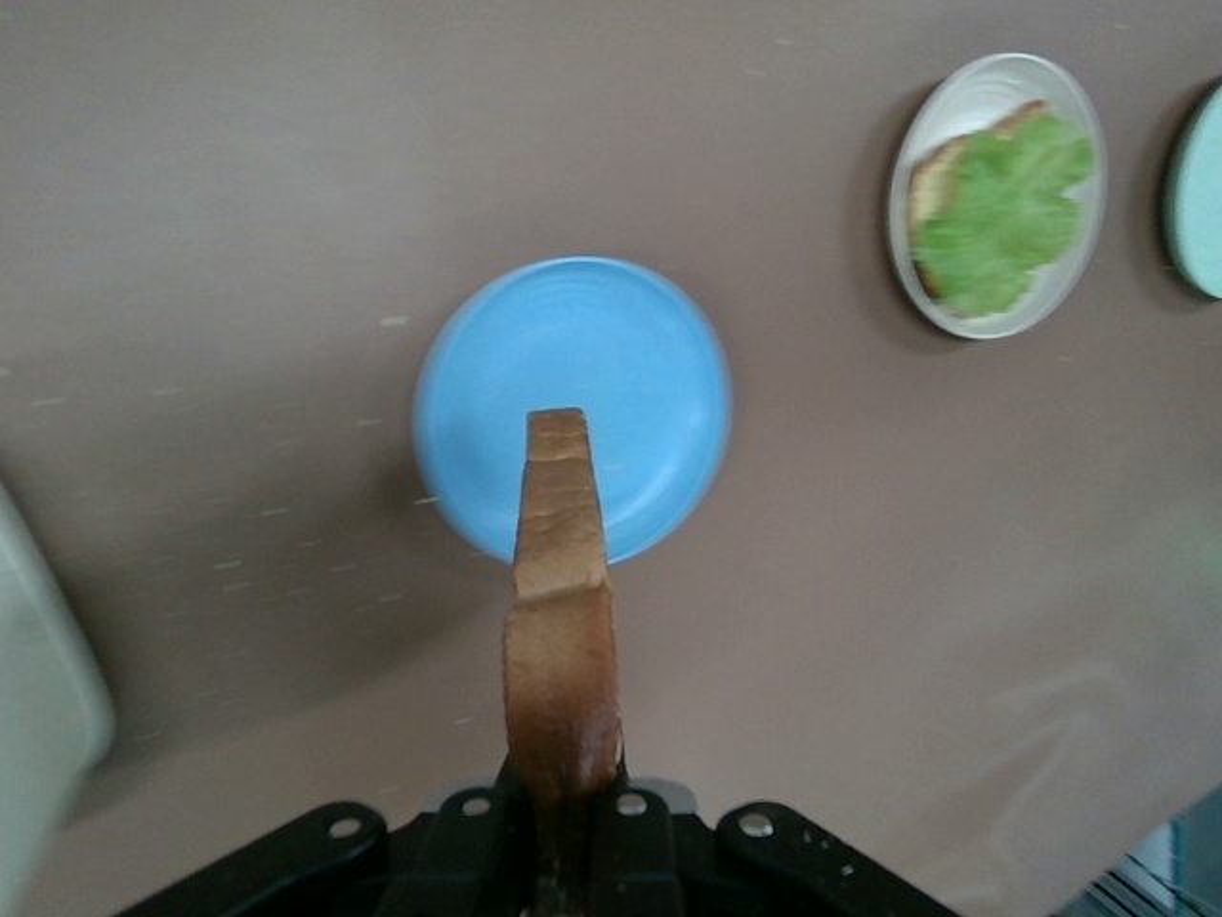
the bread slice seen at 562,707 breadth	2.0 cm
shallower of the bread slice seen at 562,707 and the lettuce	the bread slice
